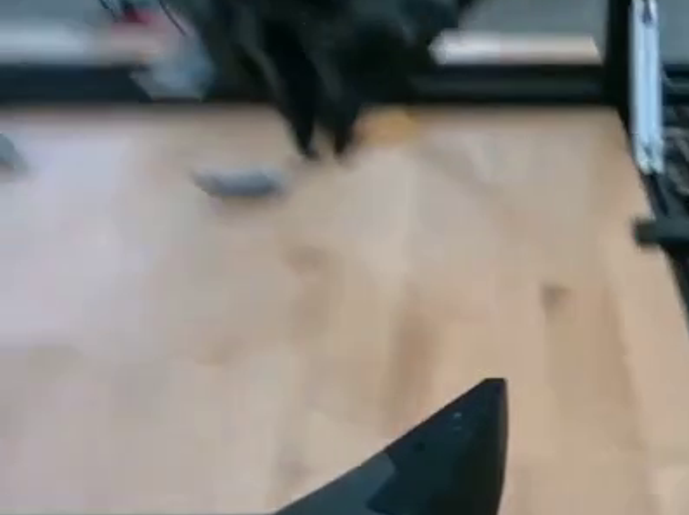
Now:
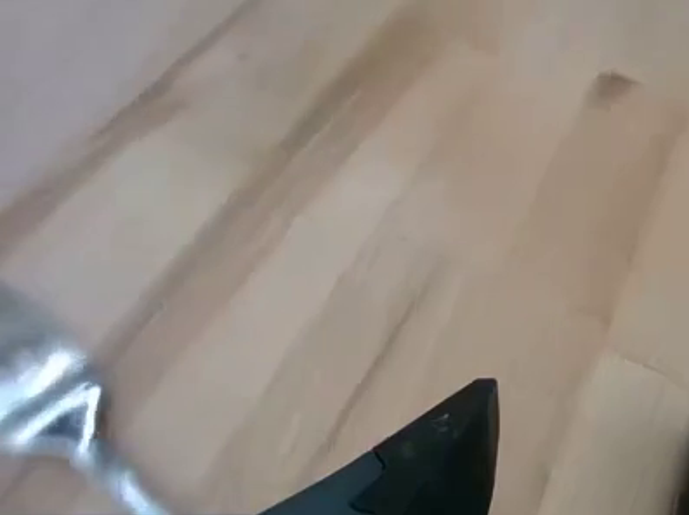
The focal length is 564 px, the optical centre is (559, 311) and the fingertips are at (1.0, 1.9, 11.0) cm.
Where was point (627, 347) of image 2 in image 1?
[664, 457]
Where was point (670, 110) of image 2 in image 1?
[599, 293]
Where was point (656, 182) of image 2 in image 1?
[618, 339]
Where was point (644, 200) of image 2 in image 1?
[617, 355]
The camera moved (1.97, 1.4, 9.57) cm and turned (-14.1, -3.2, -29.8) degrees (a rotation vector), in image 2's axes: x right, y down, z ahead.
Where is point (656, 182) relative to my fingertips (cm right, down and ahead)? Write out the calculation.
Same point in image 1: (618, 339)
Lens distortion: small
With the camera's turn undone = (618, 339) rotated by (14.1, 3.2, 29.8) degrees = (663, 239)
Parallax in y = 239 - 182 = 57 px
Pixels from centre = 239 - 311 = -72 px
Depth = (focal length × move down - pixels from centre × move ahead) / parallax = (564 × 1.4 - (-72) × 9.57) / 57 = (789.6 - (-689.04)) / 57 = 1478.64 / 57 = 25.9 cm
Right of the camera = (x - centre x) × depth / focal length = (656 - 559) × 25.9 / 564 = 4.5 cm
Down from the camera = (y - centre y) × depth / focal length = (182 - 311) × 25.9 / 564 = -5.9 cm
From the fingertips = (right, down, depth) - fingertips = (4.5, -5.9, 25.9) - (1.0, 1.9, 11.0) = (3.5, -7.8, 14.9) cm
Between the fingers? no
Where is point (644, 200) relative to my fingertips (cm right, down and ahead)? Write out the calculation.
Same point in image 1: (617, 355)
Lens distortion: small
With the camera's turn undone = (617, 355) rotated by (14.1, 3.2, 29.8) degrees = (654, 253)
Parallax in y = 253 - 200 = 53 px
Pixels from centre = 253 - 311 = -58 px
Depth = (focal length × move down - pixels from centre × move ahead) / parallax = (564 × 1.4 - (-58) × 9.57) / 53 = (789.6 - (-555.06)) / 53 = 1344.66 / 53 = 25.4 cm
Right of the camera = (x - centre x) × depth / focal length = (644 - 559) × 25.4 / 564 = 3.8 cm
Down from the camera = (y - centre y) × depth / focal length = (200 - 311) × 25.4 / 564 = -5.0 cm
From the fingertips = (right, down, depth) - fingertips = (3.8, -5.0, 25.4) - (1.0, 1.9, 11.0) = (2.8, -6.9, 14.4) cm
Between the fingers? no
